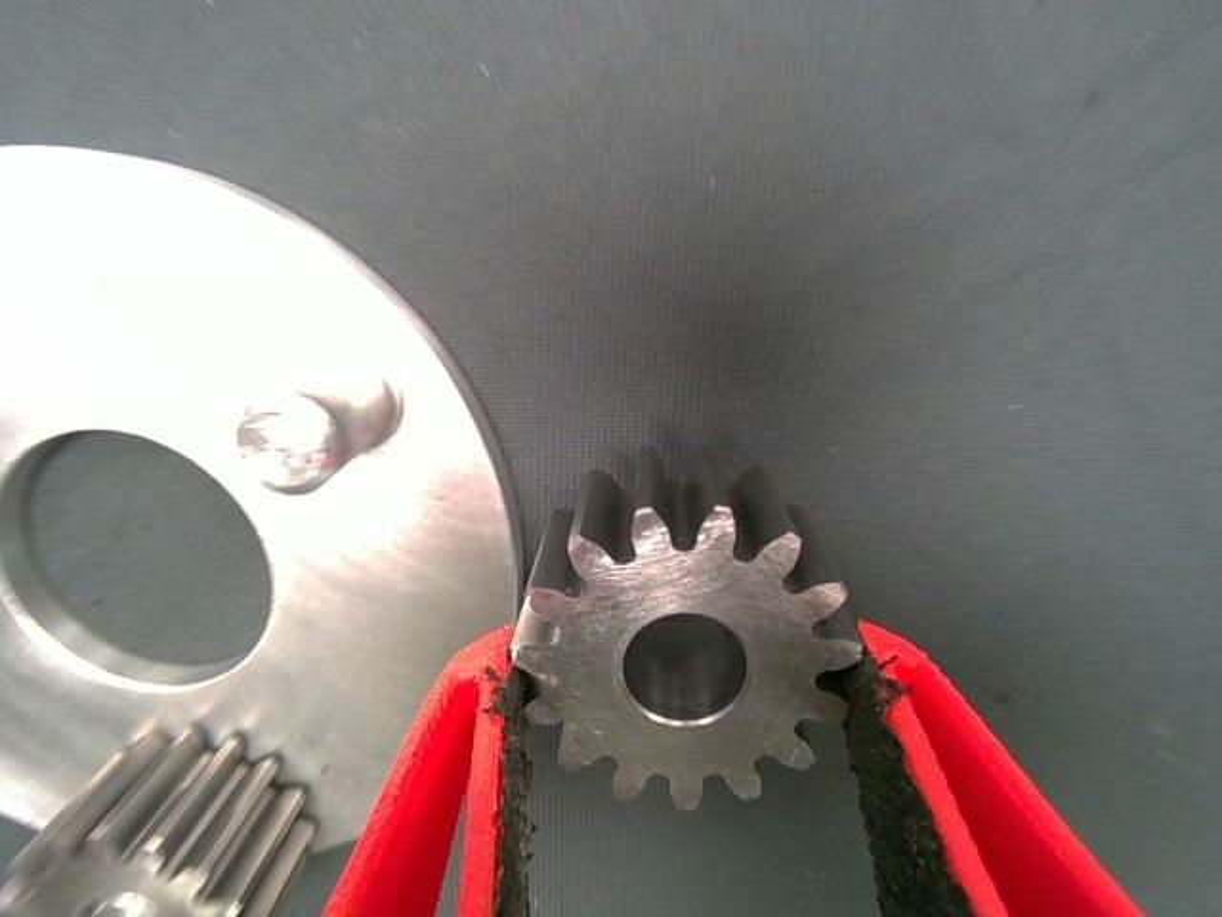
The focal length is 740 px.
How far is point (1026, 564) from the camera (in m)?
0.133
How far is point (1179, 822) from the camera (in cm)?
15.1
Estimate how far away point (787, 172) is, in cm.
11.4
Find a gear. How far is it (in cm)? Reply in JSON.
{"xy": [697, 654], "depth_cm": 9.1}
